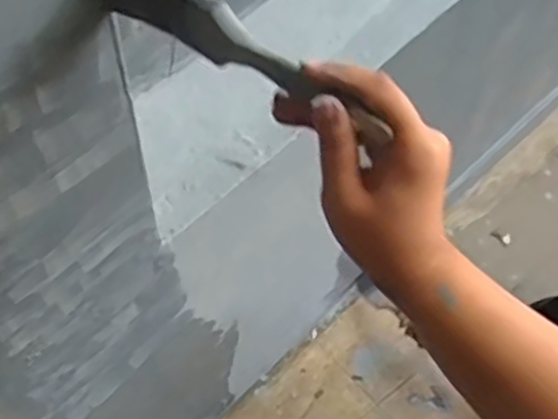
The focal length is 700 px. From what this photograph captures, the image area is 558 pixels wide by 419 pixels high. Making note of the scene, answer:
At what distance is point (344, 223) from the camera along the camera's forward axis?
0.44 m

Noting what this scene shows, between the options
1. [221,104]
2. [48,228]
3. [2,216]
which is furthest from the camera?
[221,104]

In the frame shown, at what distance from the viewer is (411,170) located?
41.7 centimetres

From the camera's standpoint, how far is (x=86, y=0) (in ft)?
1.67

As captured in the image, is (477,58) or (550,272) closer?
(477,58)

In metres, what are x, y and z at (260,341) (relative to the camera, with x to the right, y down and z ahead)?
(-0.041, 0.290, 1.534)

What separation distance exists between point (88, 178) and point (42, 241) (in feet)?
0.24

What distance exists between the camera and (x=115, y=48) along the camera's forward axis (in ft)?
1.83

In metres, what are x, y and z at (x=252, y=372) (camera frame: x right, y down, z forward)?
(-0.058, 0.358, 1.523)

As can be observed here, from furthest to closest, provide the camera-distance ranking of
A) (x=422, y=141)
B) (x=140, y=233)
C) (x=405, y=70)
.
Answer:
(x=405, y=70) → (x=140, y=233) → (x=422, y=141)

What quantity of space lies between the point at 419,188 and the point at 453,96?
1.26m

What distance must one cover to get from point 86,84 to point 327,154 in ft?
0.76

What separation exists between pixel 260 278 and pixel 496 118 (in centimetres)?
67.5

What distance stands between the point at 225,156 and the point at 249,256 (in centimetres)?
65.1

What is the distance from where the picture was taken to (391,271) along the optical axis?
1.456ft

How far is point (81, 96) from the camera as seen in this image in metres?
0.56

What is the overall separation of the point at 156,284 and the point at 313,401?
29.71 inches

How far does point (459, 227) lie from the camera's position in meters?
1.75

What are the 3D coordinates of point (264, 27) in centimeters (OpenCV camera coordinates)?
(-2.3, -23.8, 97.4)

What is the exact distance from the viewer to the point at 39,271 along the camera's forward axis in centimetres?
66.1

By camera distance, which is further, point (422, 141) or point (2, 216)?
point (2, 216)

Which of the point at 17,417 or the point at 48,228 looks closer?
the point at 48,228

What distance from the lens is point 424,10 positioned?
3.363 feet
